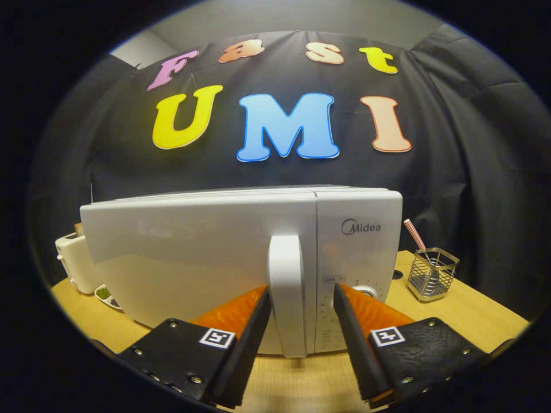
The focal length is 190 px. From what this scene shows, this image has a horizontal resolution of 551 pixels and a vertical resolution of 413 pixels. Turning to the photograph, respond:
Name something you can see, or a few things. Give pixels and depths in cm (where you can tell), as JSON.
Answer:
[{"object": "microwave door", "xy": [195, 252]}, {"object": "pink striped straw", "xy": [414, 235], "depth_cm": 28.6}, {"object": "small plate", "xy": [106, 296]}, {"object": "control panel", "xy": [359, 258]}, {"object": "wire holder", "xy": [434, 275]}, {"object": "handle", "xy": [287, 292]}]

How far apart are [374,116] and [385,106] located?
0.094 m

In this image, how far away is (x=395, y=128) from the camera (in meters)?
0.533

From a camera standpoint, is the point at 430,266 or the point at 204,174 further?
the point at 204,174

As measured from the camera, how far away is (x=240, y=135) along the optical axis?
576 millimetres

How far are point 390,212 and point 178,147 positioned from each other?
0.695 meters

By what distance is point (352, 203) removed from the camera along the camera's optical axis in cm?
12.0

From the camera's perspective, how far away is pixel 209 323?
0.266 feet

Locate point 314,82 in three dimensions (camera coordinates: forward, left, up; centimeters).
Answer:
(55.3, -12.1, 54.1)

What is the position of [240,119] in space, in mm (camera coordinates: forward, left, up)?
(573, 131, 341)

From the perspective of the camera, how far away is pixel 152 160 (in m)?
0.594

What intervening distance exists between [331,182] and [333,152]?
11.1 cm

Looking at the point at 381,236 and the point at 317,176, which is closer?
the point at 381,236

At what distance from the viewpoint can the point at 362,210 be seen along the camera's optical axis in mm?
120

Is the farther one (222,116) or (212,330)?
(222,116)

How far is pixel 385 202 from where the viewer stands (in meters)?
0.118

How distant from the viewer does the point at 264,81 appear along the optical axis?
563mm

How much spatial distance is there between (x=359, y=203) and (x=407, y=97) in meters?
0.829
